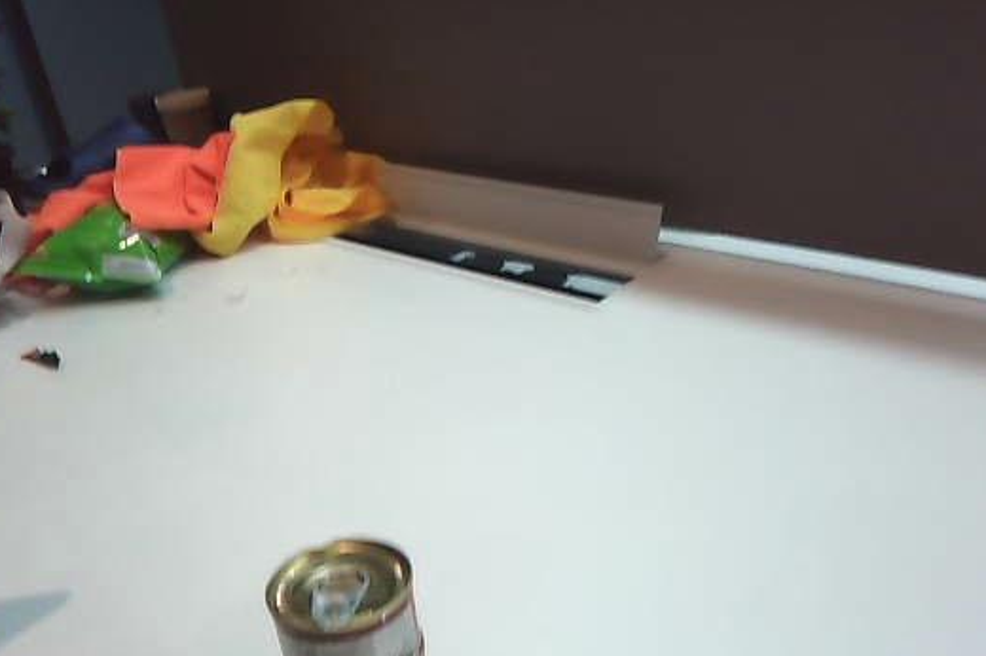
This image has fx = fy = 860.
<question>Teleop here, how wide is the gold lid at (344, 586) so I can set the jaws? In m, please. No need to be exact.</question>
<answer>approx. 0.05 meters</answer>
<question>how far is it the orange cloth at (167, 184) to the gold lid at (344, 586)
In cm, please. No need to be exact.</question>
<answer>approx. 74 centimeters</answer>
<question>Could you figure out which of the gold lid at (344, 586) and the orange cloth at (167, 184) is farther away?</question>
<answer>the orange cloth</answer>
